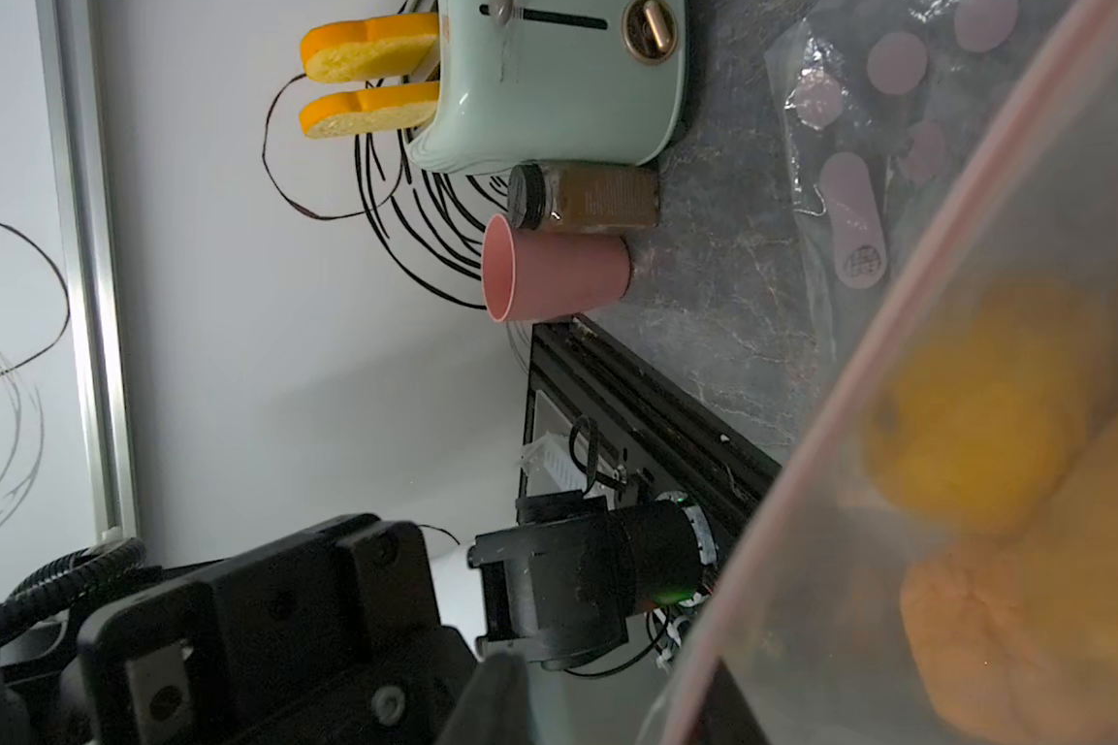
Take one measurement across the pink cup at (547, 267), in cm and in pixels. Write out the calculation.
Actual size ~ 11.7 cm
Edges: (482, 267), (630, 267)
Size in pixels = 630 - 482 = 148 px
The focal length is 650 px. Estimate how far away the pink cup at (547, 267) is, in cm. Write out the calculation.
Depth = focal length * actual size / size in pixels = 650 * 11.7 / 148 = 51.4 cm
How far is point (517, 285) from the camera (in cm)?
46.6
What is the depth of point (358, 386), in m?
0.636
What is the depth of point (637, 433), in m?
0.518
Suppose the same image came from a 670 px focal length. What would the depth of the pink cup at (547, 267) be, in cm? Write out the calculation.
Depth = focal length * actual size / size in pixels = 670 * 11.7 / 148 = 53.0 cm
